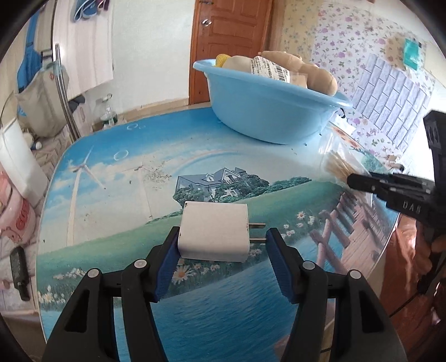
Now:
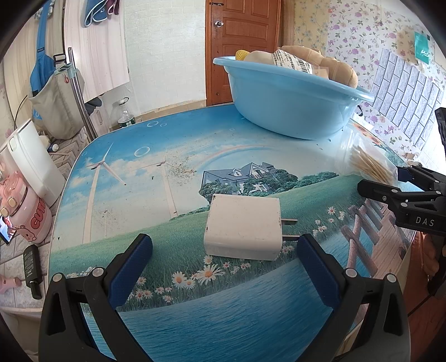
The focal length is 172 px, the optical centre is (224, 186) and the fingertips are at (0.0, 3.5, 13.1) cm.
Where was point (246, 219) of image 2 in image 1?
[215, 226]
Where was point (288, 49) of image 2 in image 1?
[268, 55]
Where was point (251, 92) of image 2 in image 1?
[228, 98]
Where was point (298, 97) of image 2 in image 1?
[273, 105]
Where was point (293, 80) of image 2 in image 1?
[268, 88]
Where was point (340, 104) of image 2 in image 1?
[316, 111]
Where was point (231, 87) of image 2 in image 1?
[209, 91]
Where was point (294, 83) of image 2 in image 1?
[269, 91]
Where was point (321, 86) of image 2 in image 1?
[296, 95]
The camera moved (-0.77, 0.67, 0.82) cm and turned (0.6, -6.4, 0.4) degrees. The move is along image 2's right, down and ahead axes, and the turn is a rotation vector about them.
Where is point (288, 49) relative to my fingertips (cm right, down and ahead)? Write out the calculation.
Same point in image 1: (268, 55)
Lens distortion: too large to triangulate
Depth: about 17.3 cm
Right of the camera: about 9.1 cm
Down from the camera: about -19.5 cm
Offset = (right, down, depth) - fingertips = (9.1, -19.5, 17.3) - (0.0, 3.5, 13.1) = (9.1, -23.0, 4.2) cm
Between the fingers? no
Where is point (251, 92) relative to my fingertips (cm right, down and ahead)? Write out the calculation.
Same point in image 1: (228, 98)
Lens distortion: too large to triangulate
Depth: about 18.6 cm
Right of the camera: about 3.3 cm
Down from the camera: about -11.5 cm
Offset = (right, down, depth) - fingertips = (3.3, -11.5, 18.6) - (0.0, 3.5, 13.1) = (3.3, -15.0, 5.5) cm
Between the fingers? no
